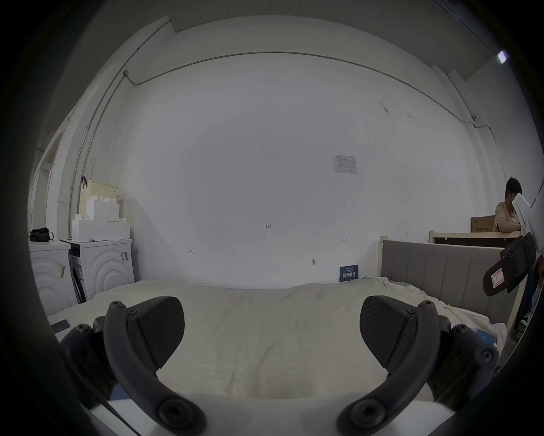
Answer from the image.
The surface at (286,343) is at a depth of 48.6 cm.
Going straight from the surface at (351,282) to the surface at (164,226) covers 160.2 cm.
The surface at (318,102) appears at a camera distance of 128.1 cm.
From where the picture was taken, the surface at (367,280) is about 104.9 cm away.
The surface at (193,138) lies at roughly 124.4 cm from the camera.
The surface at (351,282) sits 107.7 cm from the camera.
